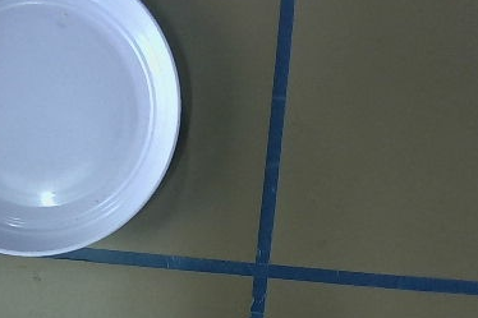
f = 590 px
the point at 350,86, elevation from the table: 0.0 centimeters.
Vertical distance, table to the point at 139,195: 1.7 centimeters.
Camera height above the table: 41.2 centimeters.
